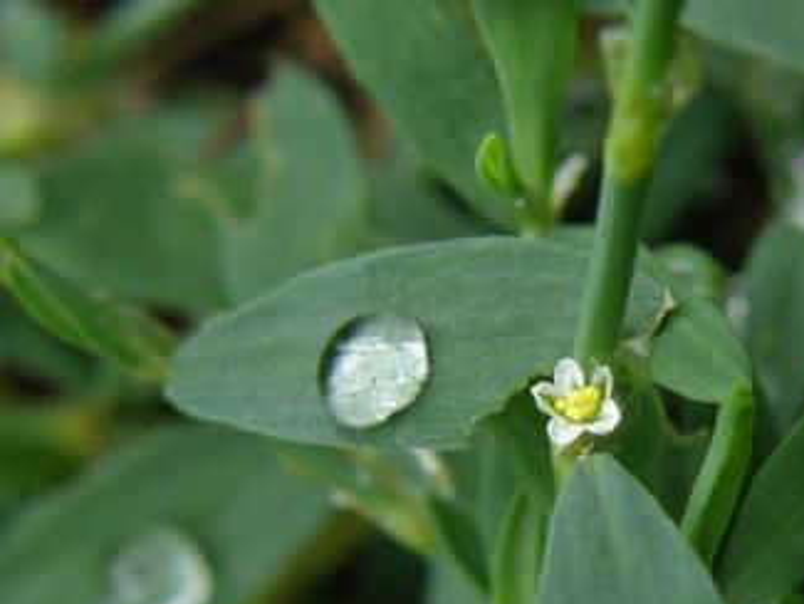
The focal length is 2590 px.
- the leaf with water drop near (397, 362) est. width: 0.008 m
